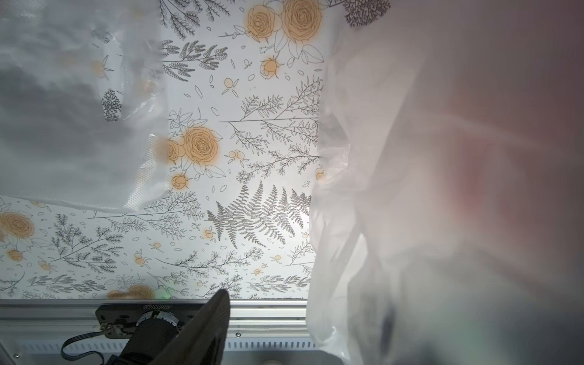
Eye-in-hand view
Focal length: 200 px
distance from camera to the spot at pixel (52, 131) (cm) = 23.7
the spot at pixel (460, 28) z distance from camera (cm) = 21.7
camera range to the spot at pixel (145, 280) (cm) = 32.7
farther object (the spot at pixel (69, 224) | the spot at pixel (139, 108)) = spot at pixel (69, 224)
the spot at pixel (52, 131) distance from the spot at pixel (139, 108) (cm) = 10.9
